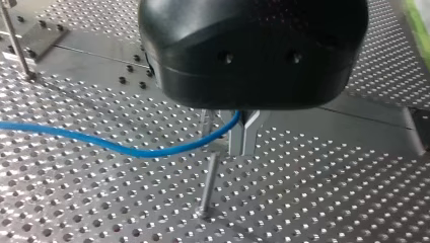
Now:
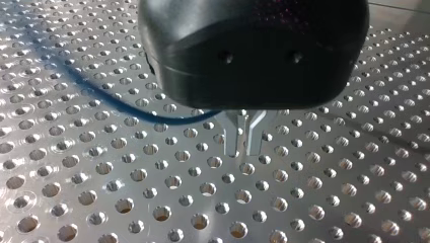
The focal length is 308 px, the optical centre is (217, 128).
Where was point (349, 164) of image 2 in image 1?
out of view
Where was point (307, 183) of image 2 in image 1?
out of view
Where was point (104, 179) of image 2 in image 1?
out of view
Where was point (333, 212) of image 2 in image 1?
out of view
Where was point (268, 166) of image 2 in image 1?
out of view
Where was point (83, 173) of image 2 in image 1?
out of view
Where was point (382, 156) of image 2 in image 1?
out of view
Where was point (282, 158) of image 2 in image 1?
out of view
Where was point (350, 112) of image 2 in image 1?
[265, 232]
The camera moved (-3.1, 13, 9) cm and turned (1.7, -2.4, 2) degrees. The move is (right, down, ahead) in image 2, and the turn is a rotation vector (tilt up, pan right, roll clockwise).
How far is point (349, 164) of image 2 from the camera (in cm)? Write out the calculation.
In image 1: out of view, so can't triangulate
Depth by eye ~ 19.7 cm
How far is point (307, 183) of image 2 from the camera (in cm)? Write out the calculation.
In image 1: out of view, so can't triangulate
Depth by eye ~ 18.2 cm
